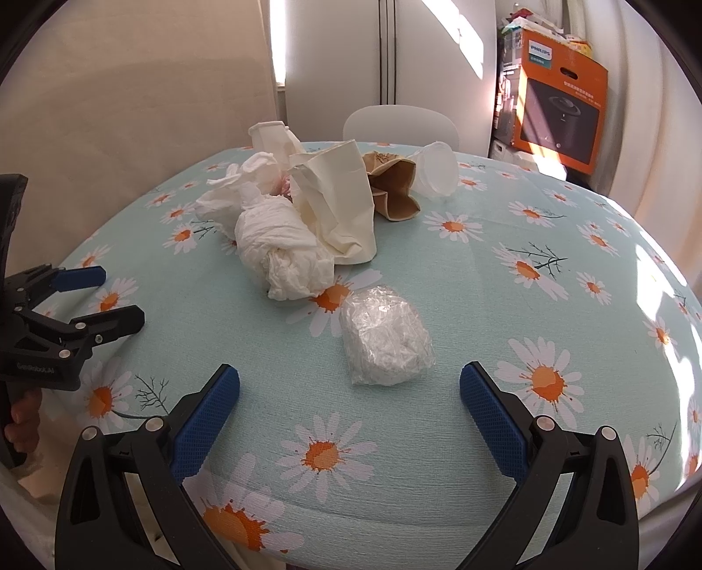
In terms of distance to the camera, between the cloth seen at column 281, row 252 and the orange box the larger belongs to the orange box.
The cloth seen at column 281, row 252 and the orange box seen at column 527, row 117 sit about 43 inches from each other.
